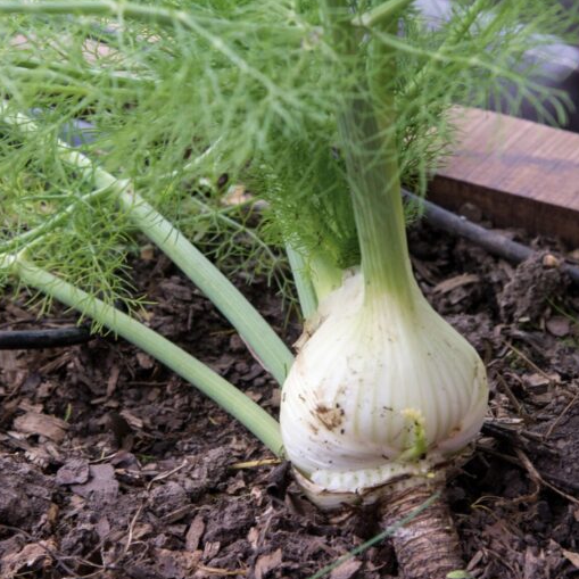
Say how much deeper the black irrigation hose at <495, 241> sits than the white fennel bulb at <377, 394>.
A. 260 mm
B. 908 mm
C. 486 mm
A. 260 mm
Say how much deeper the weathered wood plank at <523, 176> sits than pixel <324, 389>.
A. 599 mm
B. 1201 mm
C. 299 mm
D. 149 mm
C. 299 mm
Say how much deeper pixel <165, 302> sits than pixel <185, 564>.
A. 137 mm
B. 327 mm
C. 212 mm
C. 212 mm
